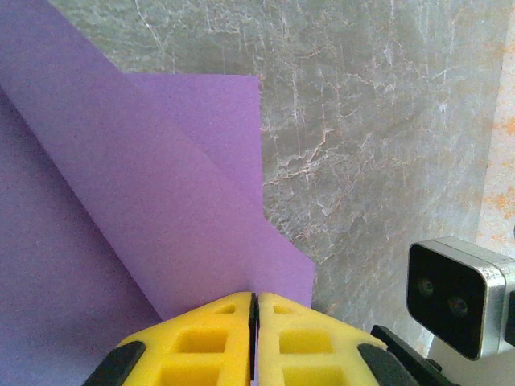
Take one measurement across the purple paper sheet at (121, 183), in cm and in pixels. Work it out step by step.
Actual size ~ 2.9 cm
Edge pixels: (90, 213), (179, 129)
Size in the image = sqrt((179 - 90)**2 + (213 - 129)**2) = 122 px
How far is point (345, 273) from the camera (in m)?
0.18
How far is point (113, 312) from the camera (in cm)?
7.8
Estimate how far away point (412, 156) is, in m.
0.25
